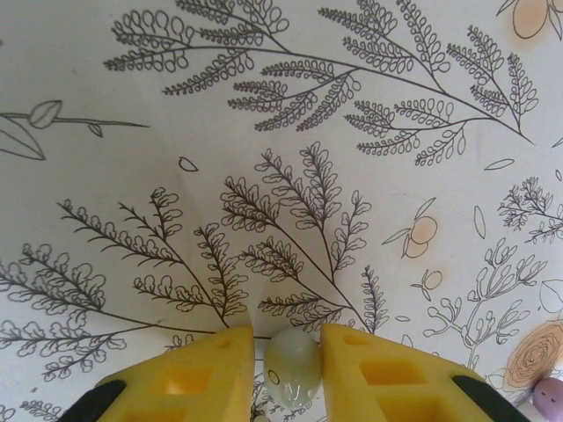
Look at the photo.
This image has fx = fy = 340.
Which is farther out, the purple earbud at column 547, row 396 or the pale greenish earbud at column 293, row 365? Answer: The purple earbud.
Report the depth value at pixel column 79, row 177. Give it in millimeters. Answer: 64 millimetres.
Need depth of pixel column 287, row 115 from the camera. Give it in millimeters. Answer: 74 millimetres.
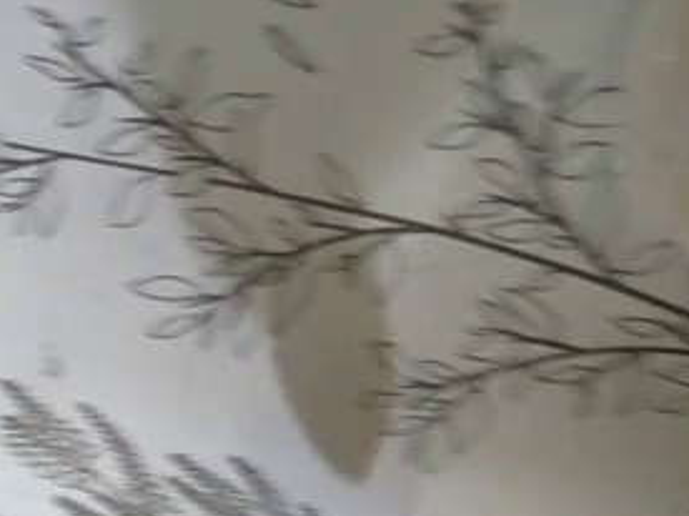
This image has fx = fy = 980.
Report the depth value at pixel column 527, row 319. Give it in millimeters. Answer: 95 millimetres.
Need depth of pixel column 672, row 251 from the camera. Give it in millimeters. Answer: 89 millimetres.
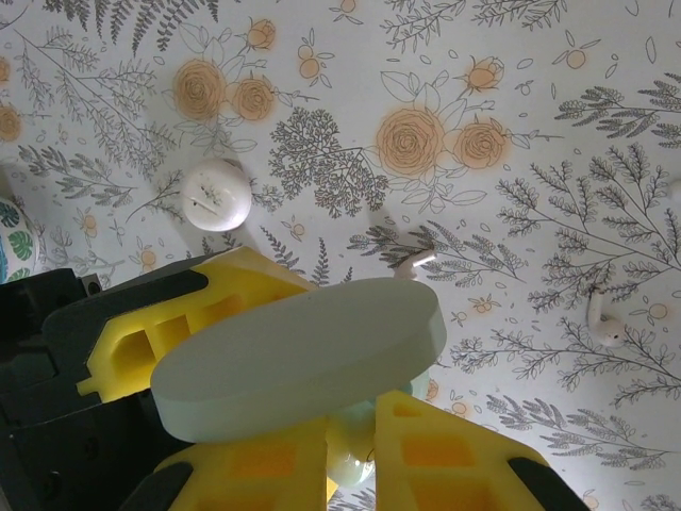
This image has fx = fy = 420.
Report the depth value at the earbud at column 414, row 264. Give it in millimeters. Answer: 262 millimetres.
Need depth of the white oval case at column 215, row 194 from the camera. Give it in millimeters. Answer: 269 millimetres.
